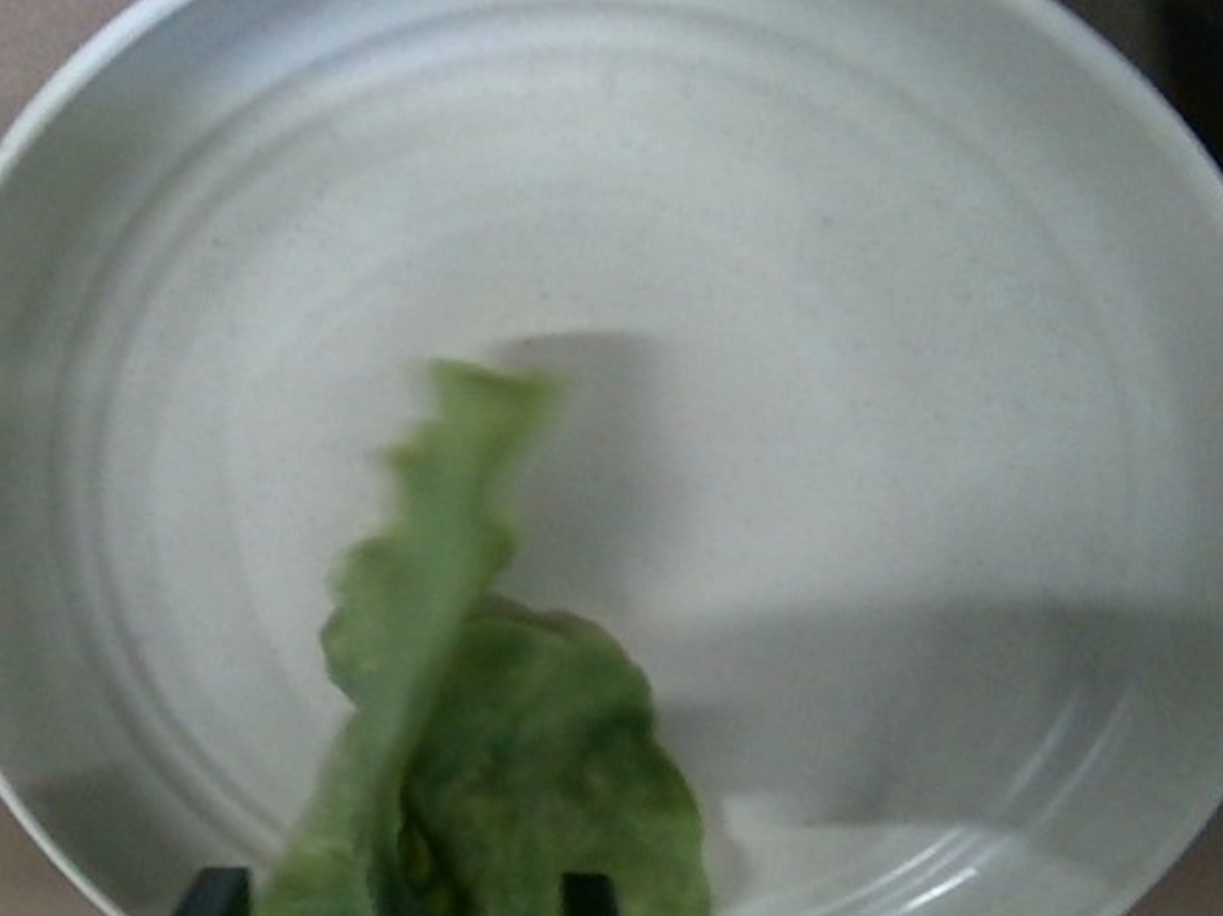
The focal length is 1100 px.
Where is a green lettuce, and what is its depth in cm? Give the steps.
Pixel: (497, 765)
Edges: (347, 722), (695, 807)
Size in pixels = √((695 − 347)² + (807 − 722)²) = 358 px
True size ≈ 5.3 cm
Depth = focal length × true size ÷ size in pixels = 1100 × 5.3 ÷ 358 = 16.3 cm
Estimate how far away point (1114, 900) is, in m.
0.167
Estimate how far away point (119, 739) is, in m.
0.192
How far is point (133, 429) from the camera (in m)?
0.169
